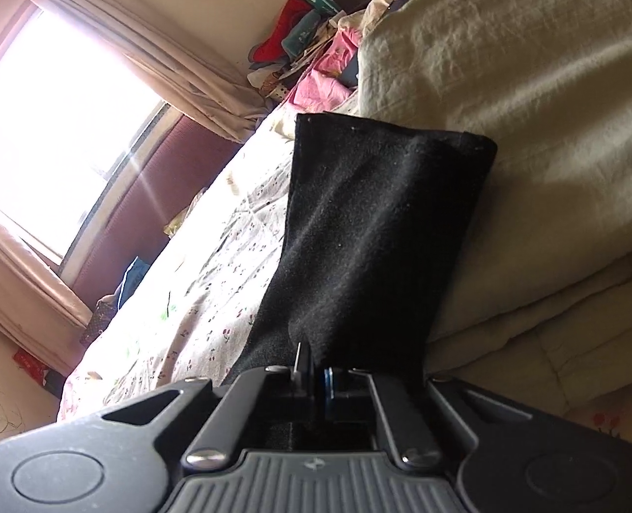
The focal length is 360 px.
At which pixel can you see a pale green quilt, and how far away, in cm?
[564, 130], 11.1 cm

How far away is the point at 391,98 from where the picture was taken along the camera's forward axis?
0.177 m

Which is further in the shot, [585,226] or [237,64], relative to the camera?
[237,64]

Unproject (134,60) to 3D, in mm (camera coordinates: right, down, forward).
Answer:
(-1025, -1121, 1675)

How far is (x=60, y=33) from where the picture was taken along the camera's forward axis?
1.629 m

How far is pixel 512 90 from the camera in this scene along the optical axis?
13.4 centimetres

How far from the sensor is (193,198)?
2.029m

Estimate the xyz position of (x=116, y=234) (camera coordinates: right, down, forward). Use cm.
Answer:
(-121.7, -13.7, 200.1)

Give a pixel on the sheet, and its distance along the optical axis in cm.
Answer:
(220, 269), 54.0 cm

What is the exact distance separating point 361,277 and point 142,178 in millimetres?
2183

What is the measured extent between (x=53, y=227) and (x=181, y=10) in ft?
5.529

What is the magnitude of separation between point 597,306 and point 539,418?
5.6cm

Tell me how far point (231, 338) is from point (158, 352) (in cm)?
24.7

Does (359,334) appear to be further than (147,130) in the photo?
No

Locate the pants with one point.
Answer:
(368, 239)

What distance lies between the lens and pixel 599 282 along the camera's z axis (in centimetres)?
9.0

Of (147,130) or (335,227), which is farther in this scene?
(147,130)

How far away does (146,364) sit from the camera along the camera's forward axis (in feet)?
1.747

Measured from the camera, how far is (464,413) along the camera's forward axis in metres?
0.068

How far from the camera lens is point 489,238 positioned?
0.117m
